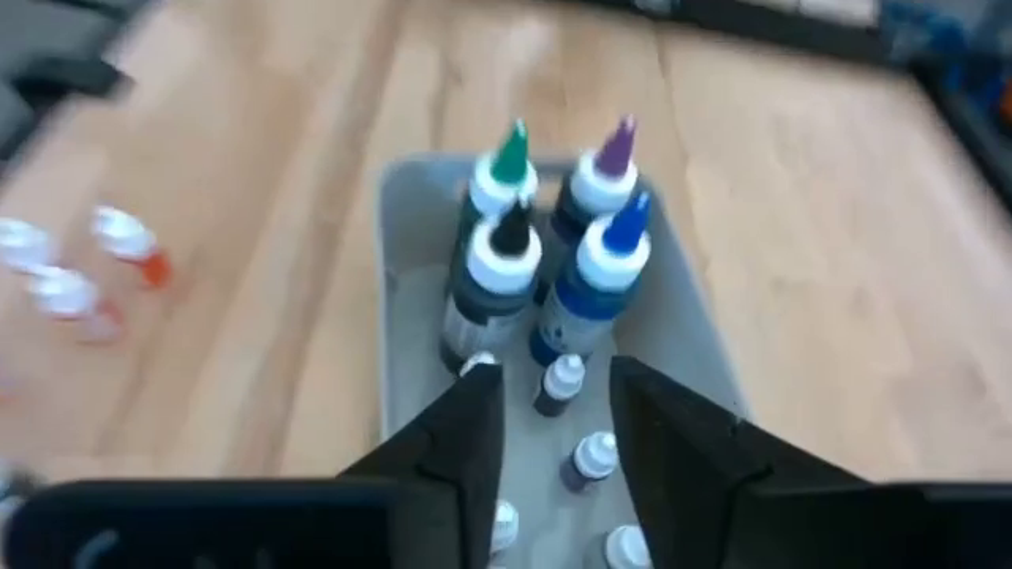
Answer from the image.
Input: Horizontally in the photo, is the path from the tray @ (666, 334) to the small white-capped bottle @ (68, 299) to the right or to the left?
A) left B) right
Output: A
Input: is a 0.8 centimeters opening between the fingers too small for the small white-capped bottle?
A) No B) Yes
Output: B
